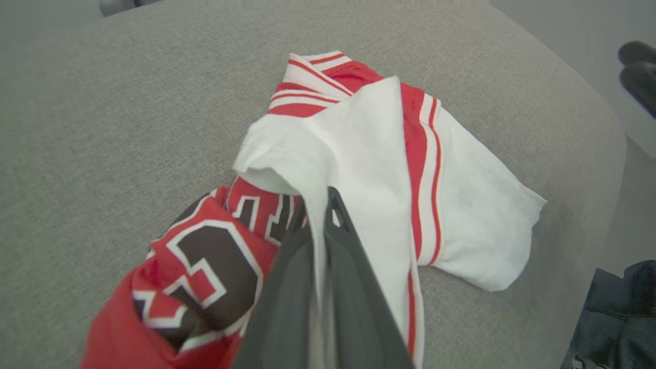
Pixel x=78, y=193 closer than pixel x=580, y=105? Yes.
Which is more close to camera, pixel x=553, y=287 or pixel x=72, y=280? Closer: pixel x=72, y=280
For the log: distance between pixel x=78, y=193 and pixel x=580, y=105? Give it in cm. Best guess: 49.0 cm.
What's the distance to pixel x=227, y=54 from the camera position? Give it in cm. The camera is 20.8 cm from pixel x=227, y=54.
